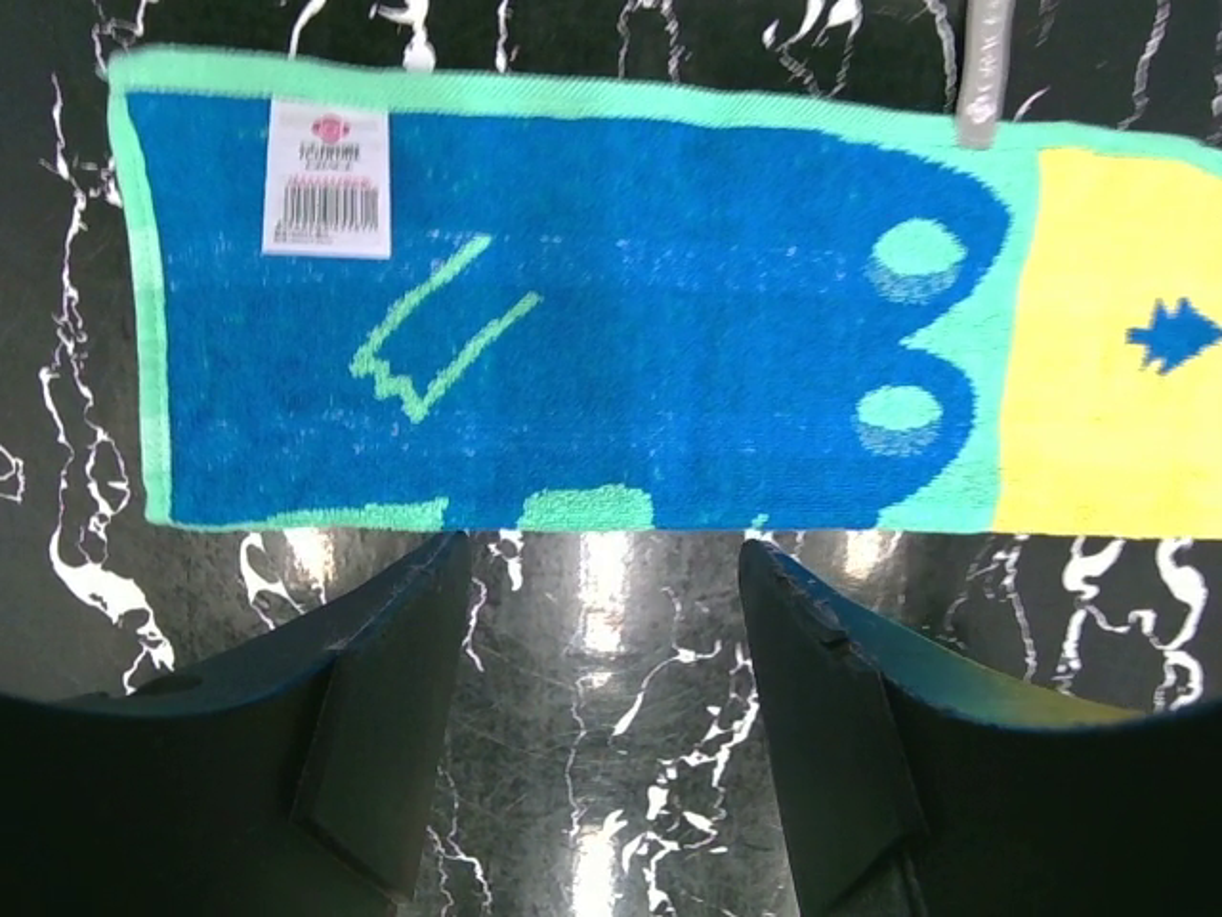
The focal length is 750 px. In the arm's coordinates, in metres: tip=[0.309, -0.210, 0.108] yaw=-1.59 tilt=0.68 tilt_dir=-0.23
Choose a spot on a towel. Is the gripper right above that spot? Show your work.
Towel: pixel (642, 306)
Going straight down, the gripper lands at: (560, 469)
Offset right in the image ~ 0.026 m
Offset up in the image ~ 0.051 m
Image right, in the arm's axes = (cos(yaw), sin(yaw)) = (cos(-1.59), sin(-1.59)) = (-0.019, -1.000)
Image up, in the arm's axes = (-sin(yaw), cos(yaw)) = (1.000, -0.019)
Move = offset right * image right + offset up * image up = 0.026 * (-0.019, -1.000) + 0.051 * (1.000, -0.019) = (0.051, -0.027) m
Target = tip + move = (0.309, -0.210) + (0.051, -0.027) = (0.360, -0.237) m
Distance to move = sqrt(0.051**2 + (-0.027)**2) = 0.058 m
Lined up (within 0.02 m)? 0.058 >= 0.02, so no
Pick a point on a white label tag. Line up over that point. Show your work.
White label tag: pixel (329, 153)
Going straight down, the gripper lands at: (560, 469)
Offset right in the image ~ -0.065 m
Offset up in the image ~ 0.092 m
Image right, in the arm's axes = (cos(yaw), sin(yaw)) = (cos(-1.59), sin(-1.59)) = (-0.019, -1.000)
Image up, in the arm's axes = (-sin(yaw), cos(yaw)) = (1.000, -0.019)
Move = offset right * image right + offset up * image up = -0.065 * (-0.019, -1.000) + 0.092 * (1.000, -0.019) = (0.093, 0.063) m
Target = tip + move = (0.309, -0.210) + (0.093, 0.063) = (0.402, -0.147) m
Distance to move = sqrt(0.093**2 + 0.063**2) = 0.112 m
Lined up to begin with (within 0.02 m)? 0.112 >= 0.02, so no
